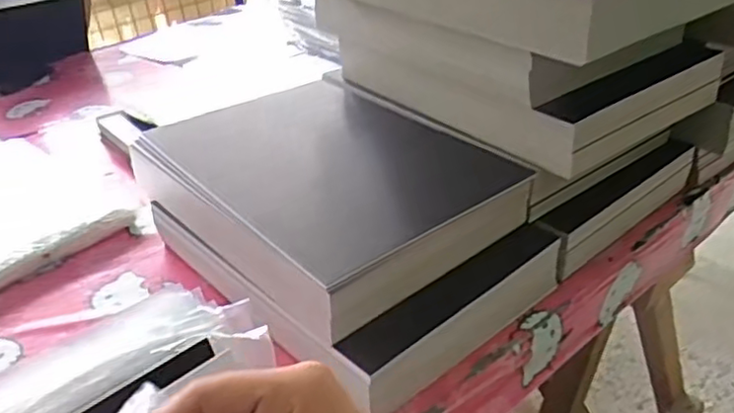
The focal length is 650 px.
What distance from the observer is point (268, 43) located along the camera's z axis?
131.6 cm

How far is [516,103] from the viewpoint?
0.651 metres

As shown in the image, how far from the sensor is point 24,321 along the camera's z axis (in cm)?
68.3

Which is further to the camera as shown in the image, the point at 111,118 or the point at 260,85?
the point at 260,85

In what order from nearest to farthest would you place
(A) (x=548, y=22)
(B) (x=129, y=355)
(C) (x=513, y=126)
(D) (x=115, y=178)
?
(B) (x=129, y=355) → (A) (x=548, y=22) → (C) (x=513, y=126) → (D) (x=115, y=178)

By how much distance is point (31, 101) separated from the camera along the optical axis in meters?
1.215

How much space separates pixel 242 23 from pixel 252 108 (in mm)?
705

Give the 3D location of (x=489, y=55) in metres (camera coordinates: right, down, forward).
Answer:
(0.125, -0.153, 0.664)

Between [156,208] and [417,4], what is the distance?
0.377 m

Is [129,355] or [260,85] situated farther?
[260,85]

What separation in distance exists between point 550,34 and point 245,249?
33.8 cm

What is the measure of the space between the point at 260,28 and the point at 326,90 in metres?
0.595

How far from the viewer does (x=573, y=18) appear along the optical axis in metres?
0.552

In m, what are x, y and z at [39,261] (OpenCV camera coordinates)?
(-0.370, 0.062, 0.741)

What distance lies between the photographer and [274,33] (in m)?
1.346

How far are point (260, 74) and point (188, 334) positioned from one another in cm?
91.5

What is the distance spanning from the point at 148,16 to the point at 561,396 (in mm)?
1808

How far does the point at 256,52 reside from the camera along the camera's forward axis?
1.300m

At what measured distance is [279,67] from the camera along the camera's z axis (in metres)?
1.227

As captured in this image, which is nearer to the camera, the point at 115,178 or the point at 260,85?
the point at 115,178

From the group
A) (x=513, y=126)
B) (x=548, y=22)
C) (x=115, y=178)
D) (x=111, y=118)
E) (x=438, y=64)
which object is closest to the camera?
(x=548, y=22)

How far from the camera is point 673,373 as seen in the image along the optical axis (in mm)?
1251

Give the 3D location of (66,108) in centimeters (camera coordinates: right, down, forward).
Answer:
(-54.4, -17.8, 118.5)
